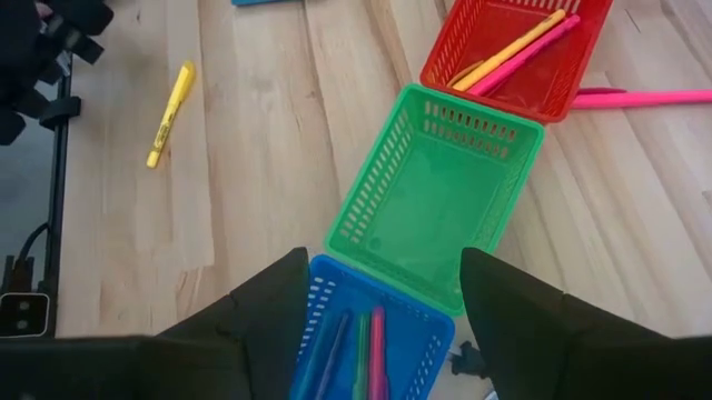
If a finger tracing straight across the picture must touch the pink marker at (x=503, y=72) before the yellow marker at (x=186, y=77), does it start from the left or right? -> right
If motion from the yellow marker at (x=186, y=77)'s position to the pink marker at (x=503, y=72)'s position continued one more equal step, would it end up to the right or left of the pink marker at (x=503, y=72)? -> right
